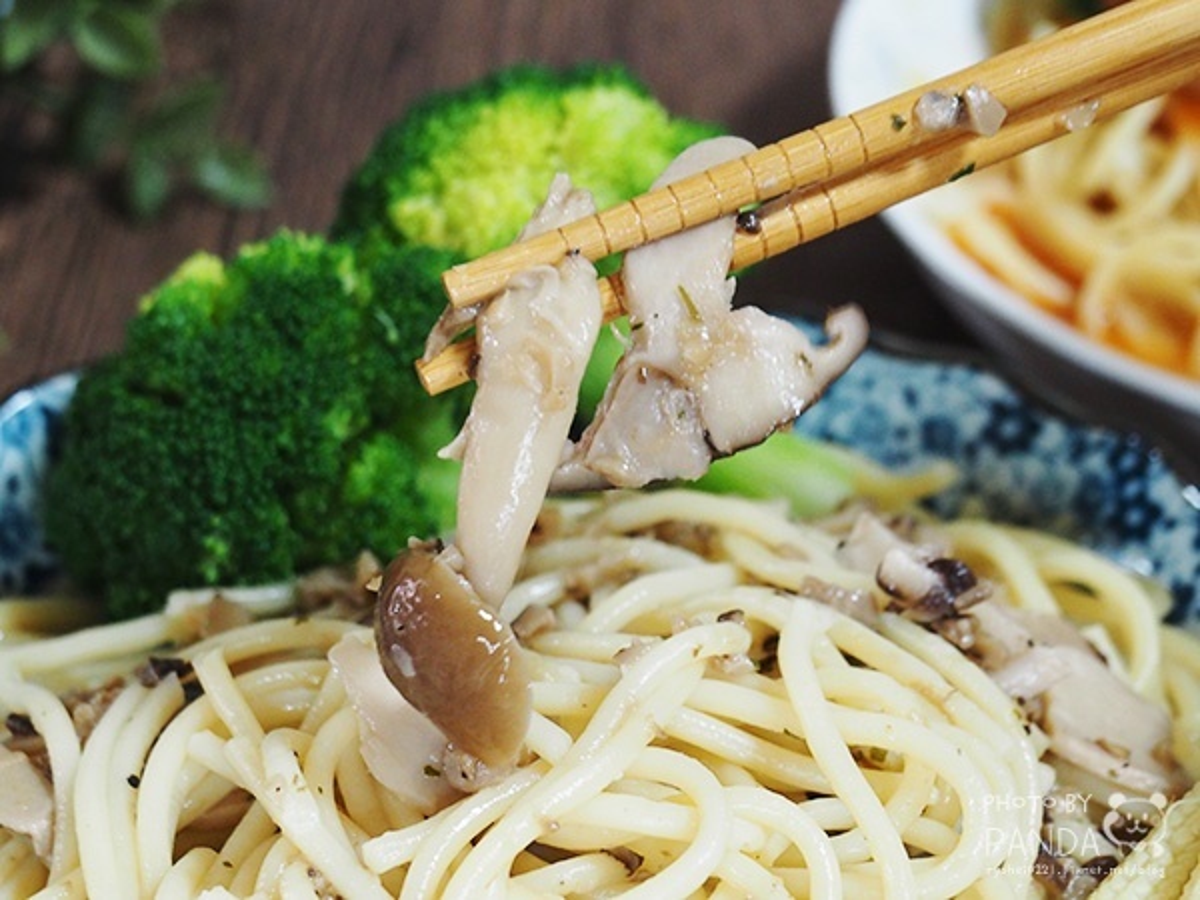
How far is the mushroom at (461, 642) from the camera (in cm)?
40.5
